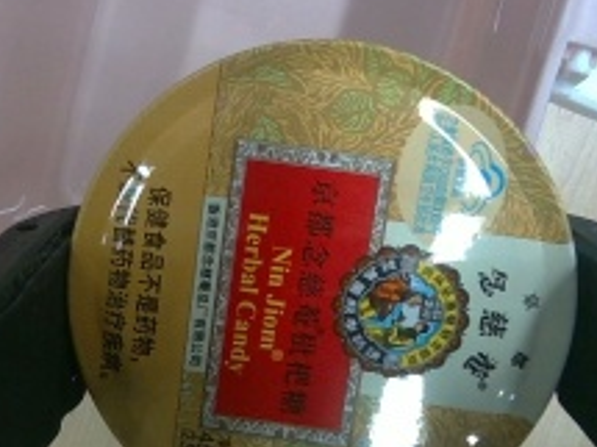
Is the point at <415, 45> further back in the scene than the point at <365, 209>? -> Yes.
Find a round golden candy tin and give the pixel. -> <326, 287>
